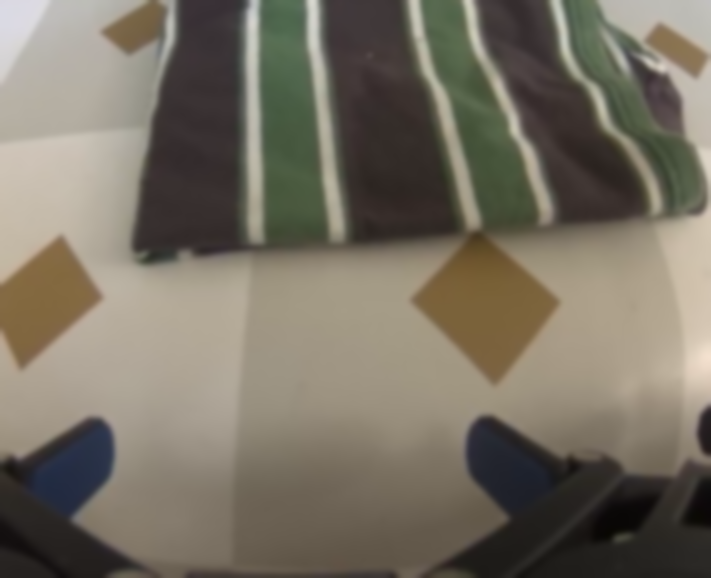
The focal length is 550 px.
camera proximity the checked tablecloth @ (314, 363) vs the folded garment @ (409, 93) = checked tablecloth
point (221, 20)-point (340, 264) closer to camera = point (340, 264)
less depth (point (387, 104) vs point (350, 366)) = point (350, 366)
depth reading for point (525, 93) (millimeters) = 224
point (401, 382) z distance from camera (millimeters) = 183
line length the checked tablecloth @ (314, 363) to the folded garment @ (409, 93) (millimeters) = 119
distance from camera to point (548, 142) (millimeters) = 209
